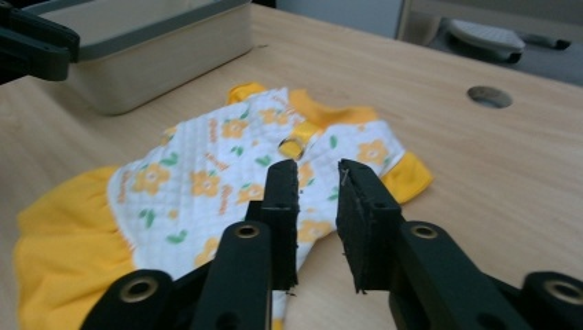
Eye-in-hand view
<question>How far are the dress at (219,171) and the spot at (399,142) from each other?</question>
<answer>183 mm</answer>
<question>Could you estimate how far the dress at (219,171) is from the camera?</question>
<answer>271 mm</answer>
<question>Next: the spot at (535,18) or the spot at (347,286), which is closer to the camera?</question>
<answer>the spot at (347,286)</answer>
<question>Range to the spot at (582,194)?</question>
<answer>253 mm</answer>
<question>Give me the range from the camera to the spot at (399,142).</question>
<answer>308 mm</answer>
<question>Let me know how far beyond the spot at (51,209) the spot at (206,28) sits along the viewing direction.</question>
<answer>140 mm</answer>
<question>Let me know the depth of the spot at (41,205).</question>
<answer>247 mm</answer>
